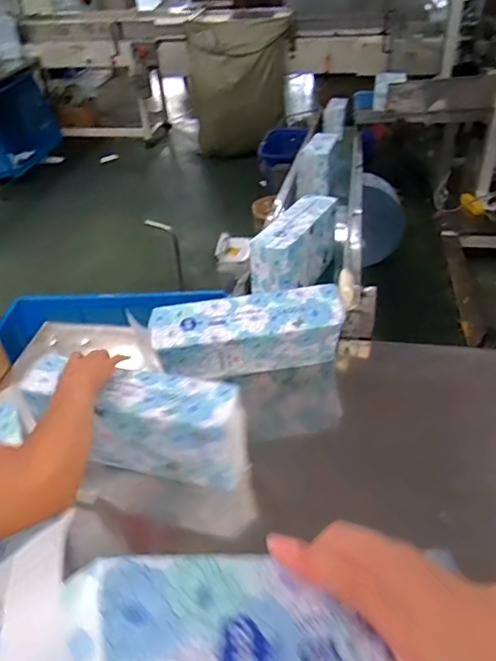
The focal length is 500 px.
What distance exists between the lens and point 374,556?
12.20 inches

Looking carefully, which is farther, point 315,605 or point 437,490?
point 437,490

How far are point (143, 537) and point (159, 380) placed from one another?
36.5 centimetres

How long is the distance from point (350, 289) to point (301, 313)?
7.47 inches

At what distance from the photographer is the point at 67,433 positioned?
530 mm

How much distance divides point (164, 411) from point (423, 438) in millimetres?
665

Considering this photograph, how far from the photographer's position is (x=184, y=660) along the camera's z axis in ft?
0.650

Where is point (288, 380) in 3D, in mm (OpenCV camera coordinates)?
(84, 103, 1026)

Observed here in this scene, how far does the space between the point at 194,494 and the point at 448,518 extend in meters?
0.608

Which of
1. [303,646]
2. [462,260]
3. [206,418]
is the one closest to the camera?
[303,646]

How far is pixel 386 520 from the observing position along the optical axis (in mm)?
1134

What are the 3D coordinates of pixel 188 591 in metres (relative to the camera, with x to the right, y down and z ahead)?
(-0.026, 0.114, 0.218)

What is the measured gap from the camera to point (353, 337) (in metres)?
1.095

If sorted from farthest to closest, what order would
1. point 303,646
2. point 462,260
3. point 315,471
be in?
point 462,260 > point 315,471 > point 303,646

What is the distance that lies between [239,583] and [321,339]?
0.724m

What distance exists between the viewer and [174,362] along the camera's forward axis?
3.066 ft

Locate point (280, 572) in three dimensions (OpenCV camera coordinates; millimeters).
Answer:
(18, 131, 270)

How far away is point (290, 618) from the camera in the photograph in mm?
246

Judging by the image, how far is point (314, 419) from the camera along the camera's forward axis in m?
1.071

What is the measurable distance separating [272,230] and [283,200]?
2.293 ft

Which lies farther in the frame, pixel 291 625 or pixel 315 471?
pixel 315 471

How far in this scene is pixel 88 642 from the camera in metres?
0.182

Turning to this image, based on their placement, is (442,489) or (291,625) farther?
(442,489)
